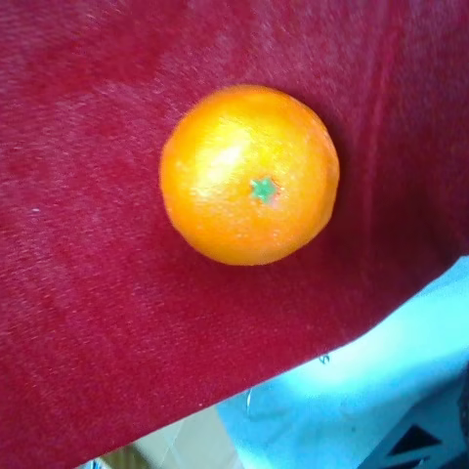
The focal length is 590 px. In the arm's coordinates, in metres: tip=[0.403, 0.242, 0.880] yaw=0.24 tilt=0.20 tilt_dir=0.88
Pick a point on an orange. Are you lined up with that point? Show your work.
Orange: pixel (250, 161)
Spot straight below the gripper: (150, 210)
Offset right in the picture ~ 0.034 m
Offset up in the picture ~ 0.030 m
Picture right, in the arm's axes = (cos(yaw), sin(yaw)) = (cos(0.24), sin(0.24)) = (0.971, 0.238)
Picture up, in the arm's axes = (-sin(yaw), cos(yaw)) = (-0.238, 0.971)
Move = offset right * picture right + offset up * picture up = 0.034 * (0.971, 0.238) + 0.030 * (-0.238, 0.971) = (0.026, 0.037) m
New position = tip + move = (0.403, 0.242) + (0.026, 0.037) = (0.429, 0.279) m
Distance to move = sqrt(0.026**2 + 0.037**2) = 0.045 m
Lined up (within 0.02 m)? 0.045 >= 0.02, so no
